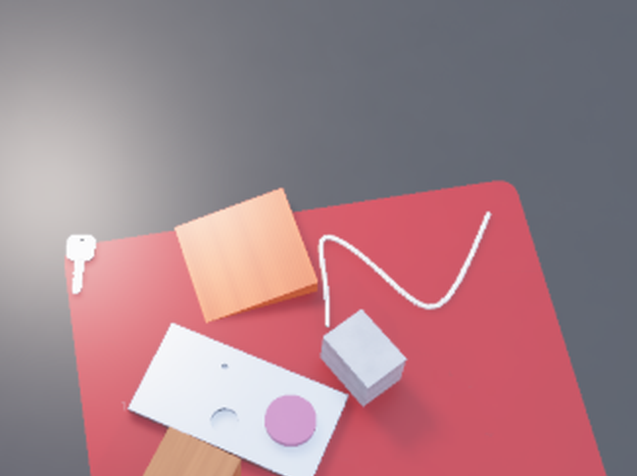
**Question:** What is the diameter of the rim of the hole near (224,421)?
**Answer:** about 23 mm

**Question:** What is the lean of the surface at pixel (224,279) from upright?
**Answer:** about 80°

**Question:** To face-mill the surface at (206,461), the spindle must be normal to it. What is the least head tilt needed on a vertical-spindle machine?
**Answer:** about 0°

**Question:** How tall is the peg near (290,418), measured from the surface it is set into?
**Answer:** about 8 mm

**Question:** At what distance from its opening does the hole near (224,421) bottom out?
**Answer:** about 6 mm

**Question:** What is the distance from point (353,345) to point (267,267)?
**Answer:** about 114 mm

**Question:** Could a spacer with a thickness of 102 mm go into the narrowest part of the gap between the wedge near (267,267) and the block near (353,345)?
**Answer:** no

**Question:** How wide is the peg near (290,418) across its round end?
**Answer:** about 42 mm

